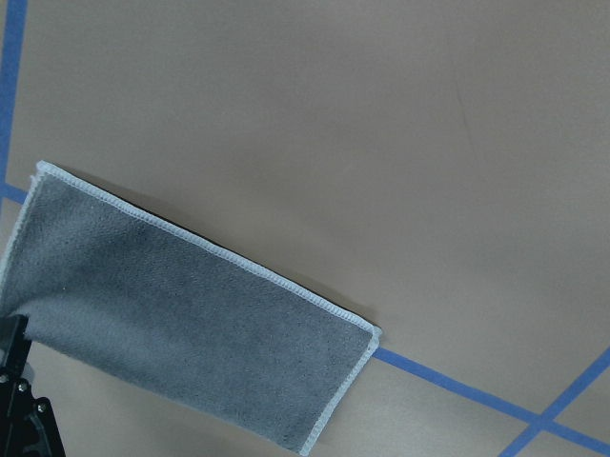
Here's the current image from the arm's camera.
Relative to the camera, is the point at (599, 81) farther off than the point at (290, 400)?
no
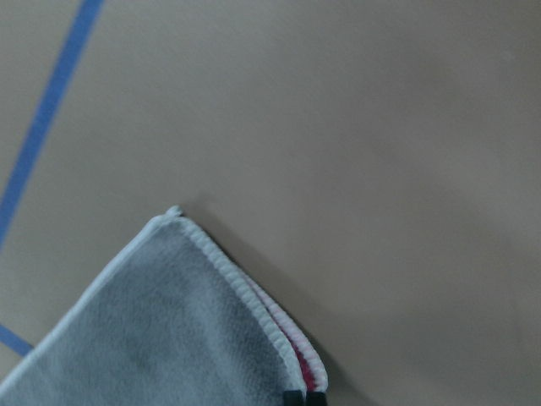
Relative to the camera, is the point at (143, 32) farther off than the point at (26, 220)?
no
